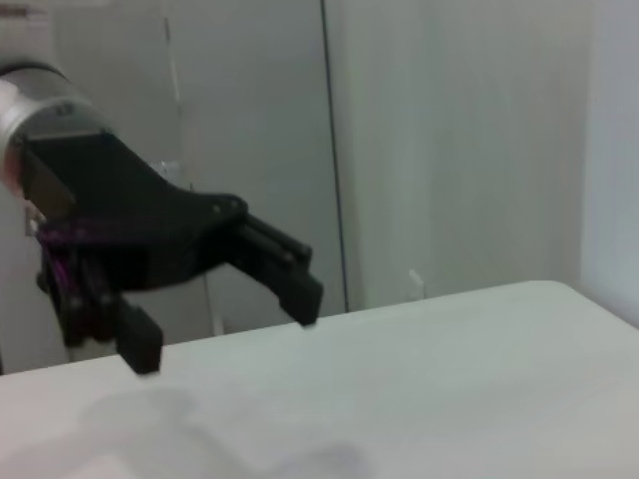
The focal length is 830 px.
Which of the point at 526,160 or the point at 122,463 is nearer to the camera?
the point at 122,463

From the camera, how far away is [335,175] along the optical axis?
2.059 metres

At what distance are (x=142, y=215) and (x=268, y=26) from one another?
163.7 cm

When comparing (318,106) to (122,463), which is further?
(318,106)

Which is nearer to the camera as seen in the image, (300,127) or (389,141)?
(389,141)

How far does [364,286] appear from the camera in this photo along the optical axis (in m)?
2.013

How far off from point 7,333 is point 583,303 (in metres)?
1.614

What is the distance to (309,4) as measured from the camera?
1931 mm

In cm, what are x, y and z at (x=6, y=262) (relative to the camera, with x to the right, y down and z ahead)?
(-73.1, 5.4, 199.5)

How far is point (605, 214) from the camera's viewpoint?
76.0cm

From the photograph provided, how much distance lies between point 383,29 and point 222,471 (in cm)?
119.8

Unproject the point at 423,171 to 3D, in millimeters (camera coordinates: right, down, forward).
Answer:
(194, -127, 1540)

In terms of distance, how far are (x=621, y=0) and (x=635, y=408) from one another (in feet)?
1.099

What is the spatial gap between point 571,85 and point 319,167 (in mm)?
1072

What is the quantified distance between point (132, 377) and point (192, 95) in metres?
1.345

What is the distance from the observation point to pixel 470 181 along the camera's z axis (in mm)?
1351

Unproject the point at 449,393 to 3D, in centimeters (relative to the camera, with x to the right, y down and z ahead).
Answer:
(10.2, 12.1, 64.4)

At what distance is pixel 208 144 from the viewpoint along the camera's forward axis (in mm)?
2006

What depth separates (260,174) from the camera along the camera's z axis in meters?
2.047

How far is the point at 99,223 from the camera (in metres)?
0.362

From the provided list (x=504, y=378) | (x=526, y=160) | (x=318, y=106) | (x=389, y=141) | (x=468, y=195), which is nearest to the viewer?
(x=504, y=378)

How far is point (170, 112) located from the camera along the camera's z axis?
197.1cm

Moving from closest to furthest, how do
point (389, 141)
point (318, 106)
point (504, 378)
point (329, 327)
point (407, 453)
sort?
point (407, 453) < point (504, 378) < point (329, 327) < point (389, 141) < point (318, 106)
